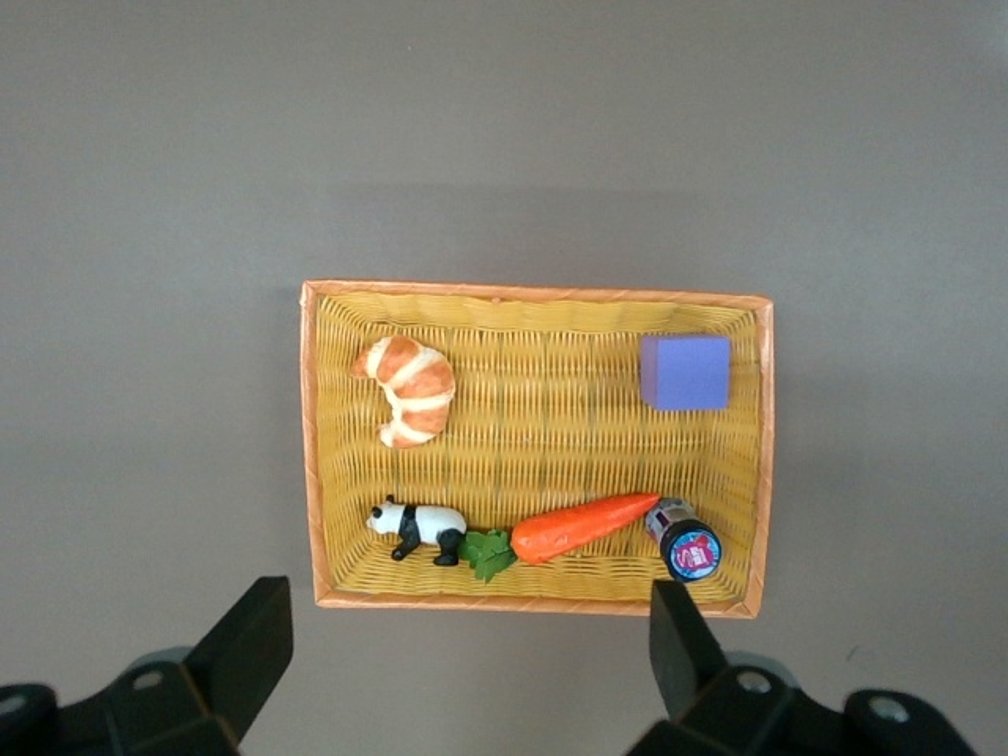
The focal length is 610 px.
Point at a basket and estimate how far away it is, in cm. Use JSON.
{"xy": [552, 429], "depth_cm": 57.5}
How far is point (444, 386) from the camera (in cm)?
52.9
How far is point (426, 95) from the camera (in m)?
0.544
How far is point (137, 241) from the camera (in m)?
0.555
